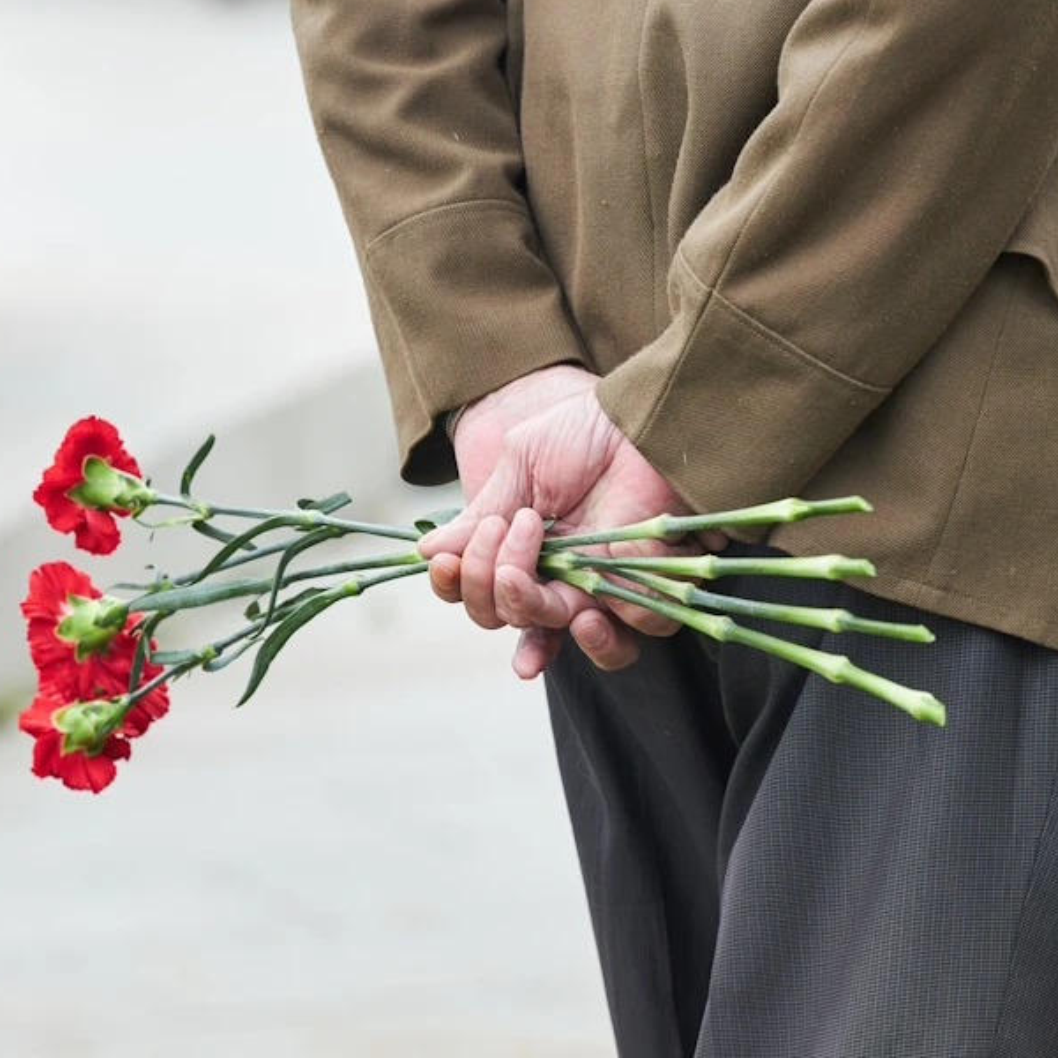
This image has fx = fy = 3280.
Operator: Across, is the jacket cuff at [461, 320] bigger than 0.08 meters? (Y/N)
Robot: Y
